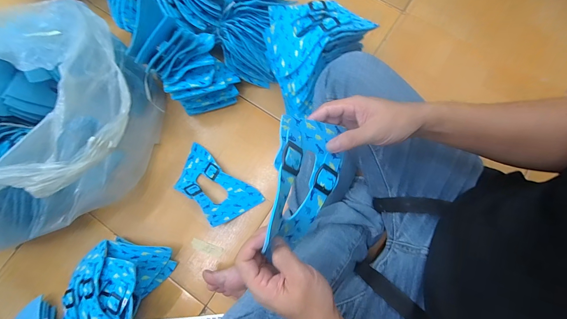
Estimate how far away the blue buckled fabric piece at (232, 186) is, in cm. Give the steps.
Opposite edges: (191, 146), (262, 202)
True size ≈ 19.1 cm
Size in pixels = √((262 - 191)² + (202 - 146)²) = 90 px
Focal length ≈ 260 px
Depth = focal length × true size / size in pixels = 260 × 19.1 / 90 = 55.2 cm
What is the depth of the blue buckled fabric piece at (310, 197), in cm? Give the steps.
Opposite edges: (290, 115), (268, 260)
True size ≈ 16.8 cm
Size in pixels = √((290 - 268)² + (260 - 115)²) = 147 px
Depth = focal length × true size / size in pixels = 260 × 16.8 / 147 = 29.7 cm
